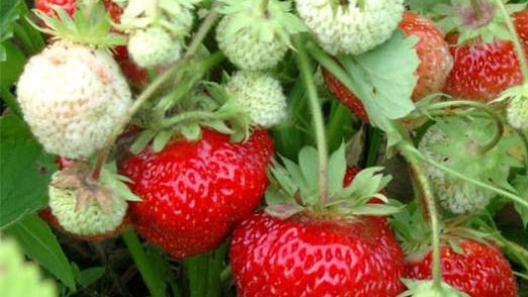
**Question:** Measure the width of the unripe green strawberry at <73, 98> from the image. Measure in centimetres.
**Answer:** It measures about 2.5 centimetres.

